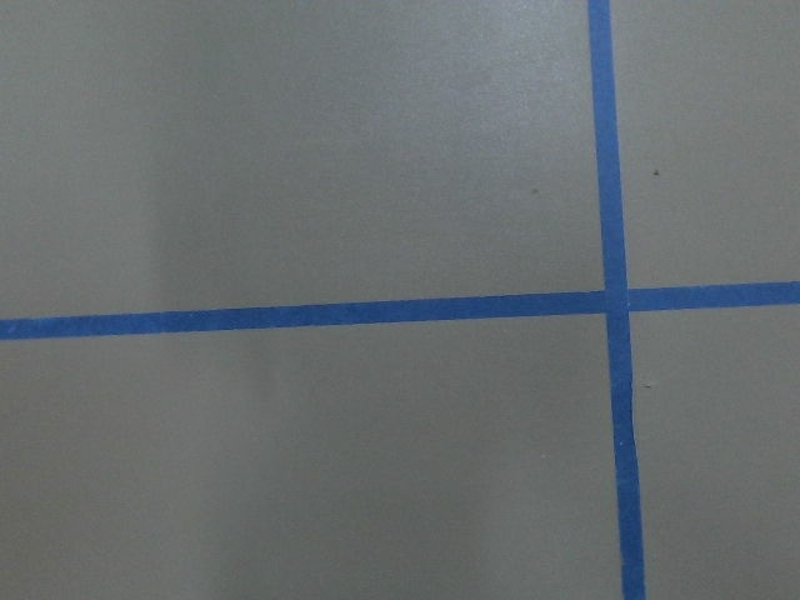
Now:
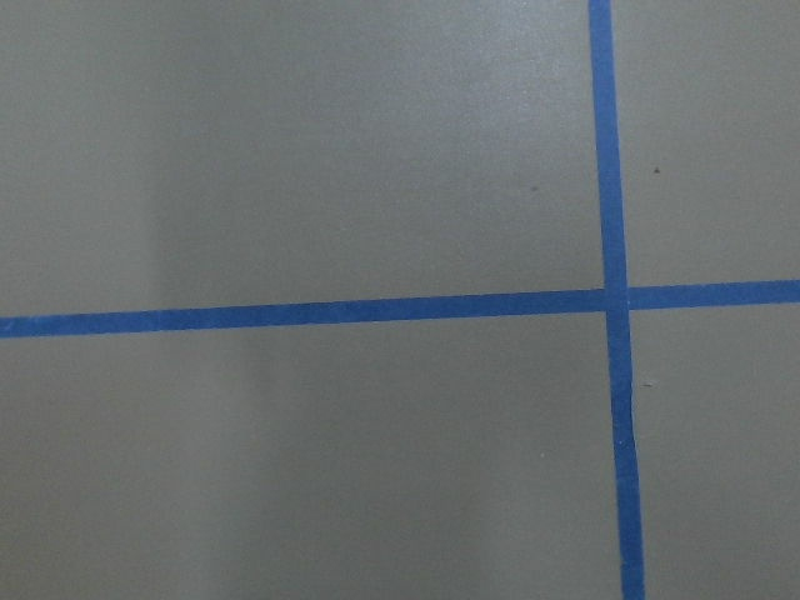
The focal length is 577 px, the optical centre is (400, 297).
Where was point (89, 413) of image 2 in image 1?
[92, 414]
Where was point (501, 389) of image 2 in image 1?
[502, 390]
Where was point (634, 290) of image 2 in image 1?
[634, 292]
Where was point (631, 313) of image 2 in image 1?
[632, 314]
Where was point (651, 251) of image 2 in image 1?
[651, 253]
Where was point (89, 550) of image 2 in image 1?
[92, 551]
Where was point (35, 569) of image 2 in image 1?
[38, 570]
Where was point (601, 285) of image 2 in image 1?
[602, 287]
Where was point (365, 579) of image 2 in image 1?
[367, 580]
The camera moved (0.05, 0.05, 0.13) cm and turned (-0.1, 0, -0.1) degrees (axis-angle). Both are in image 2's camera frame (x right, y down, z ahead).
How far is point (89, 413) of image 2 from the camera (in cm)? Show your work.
Same point in image 1: (92, 414)
Lens distortion: small
With the camera's turn undone = (92, 414) rotated by (0.1, 0, 0.1) degrees = (92, 412)
Shift in x = 92 - 89 = 3 px, too small to triangulate
Depth ~ 27.2 cm
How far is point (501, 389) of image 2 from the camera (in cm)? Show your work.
Same point in image 1: (502, 390)
Lens distortion: small
With the camera's turn undone = (502, 390) rotated by (0.1, 0, 0.1) degrees = (502, 389)
Shift in x = 502 - 501 = 1 px, too small to triangulate
Depth ~ 26.0 cm
